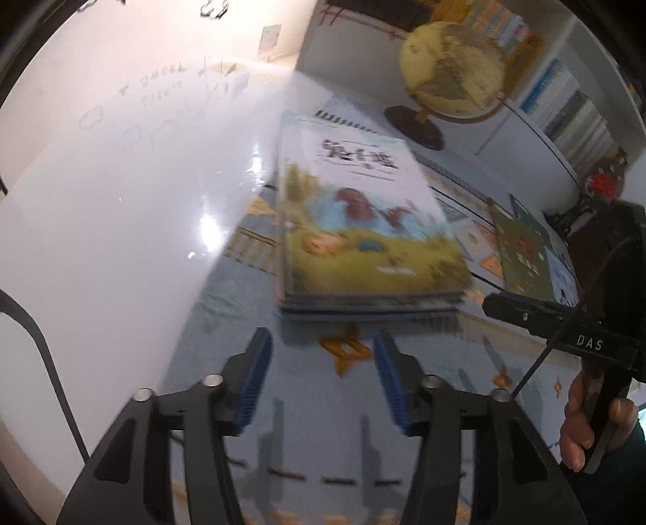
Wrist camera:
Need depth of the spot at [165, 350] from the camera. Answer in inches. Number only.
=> 5.4
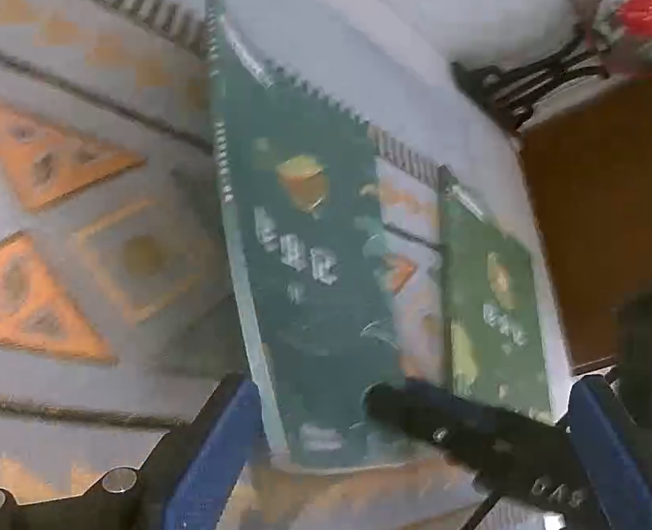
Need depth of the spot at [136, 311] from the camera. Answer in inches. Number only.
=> 7.0
